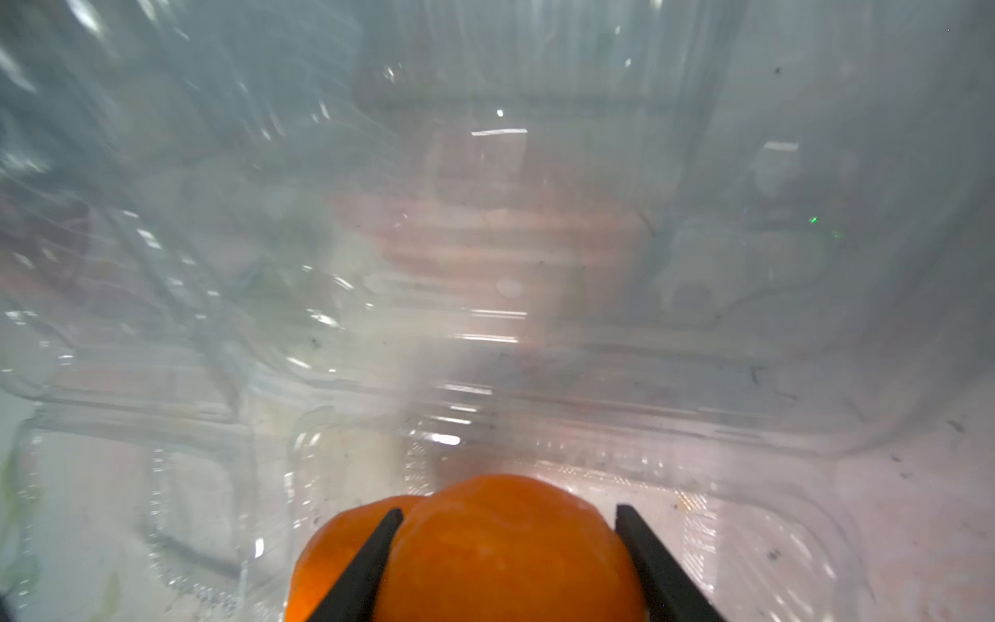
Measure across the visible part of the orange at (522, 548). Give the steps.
True size: about 4.9 cm
Opposite edges: (392, 548), (625, 548)
Size in the image = 625 - 392 = 233 px
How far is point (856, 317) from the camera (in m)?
0.12
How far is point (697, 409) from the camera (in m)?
0.14
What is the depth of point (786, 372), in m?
0.13
